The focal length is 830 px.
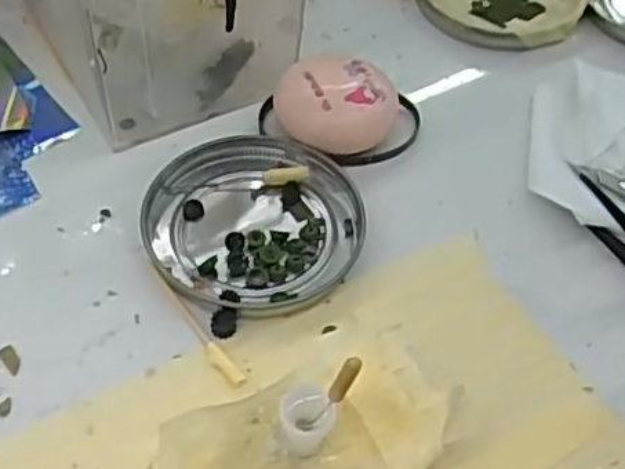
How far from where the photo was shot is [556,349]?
28.3cm

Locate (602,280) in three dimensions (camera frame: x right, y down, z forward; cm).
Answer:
(10.4, 1.7, 30.1)

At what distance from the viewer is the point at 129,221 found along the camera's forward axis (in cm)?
30.7

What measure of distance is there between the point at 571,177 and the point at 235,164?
132 millimetres

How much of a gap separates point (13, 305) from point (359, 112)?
14.5 cm

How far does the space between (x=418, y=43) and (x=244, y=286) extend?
6.07 inches

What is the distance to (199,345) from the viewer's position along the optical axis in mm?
275

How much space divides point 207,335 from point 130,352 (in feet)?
0.086

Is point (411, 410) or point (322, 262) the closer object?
point (411, 410)

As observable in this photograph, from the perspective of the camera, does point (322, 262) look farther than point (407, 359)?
Yes

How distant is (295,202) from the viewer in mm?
317

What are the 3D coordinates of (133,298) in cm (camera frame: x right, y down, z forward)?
(-6.2, 2.2, 28.7)

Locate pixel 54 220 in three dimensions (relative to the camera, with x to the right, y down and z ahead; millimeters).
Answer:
(-96, -5, 307)

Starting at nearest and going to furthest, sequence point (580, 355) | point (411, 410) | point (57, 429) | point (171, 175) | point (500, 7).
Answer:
point (411, 410)
point (57, 429)
point (580, 355)
point (171, 175)
point (500, 7)

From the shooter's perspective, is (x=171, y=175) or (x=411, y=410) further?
(x=171, y=175)

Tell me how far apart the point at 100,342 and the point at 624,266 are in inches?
7.39

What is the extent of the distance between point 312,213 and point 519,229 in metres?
0.078

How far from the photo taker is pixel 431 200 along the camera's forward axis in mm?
322

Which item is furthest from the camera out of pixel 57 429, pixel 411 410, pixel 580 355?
pixel 580 355

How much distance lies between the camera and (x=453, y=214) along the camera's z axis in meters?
0.318

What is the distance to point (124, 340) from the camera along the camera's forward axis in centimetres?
27.7

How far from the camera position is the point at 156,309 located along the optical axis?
0.933ft

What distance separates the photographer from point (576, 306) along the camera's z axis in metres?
0.295
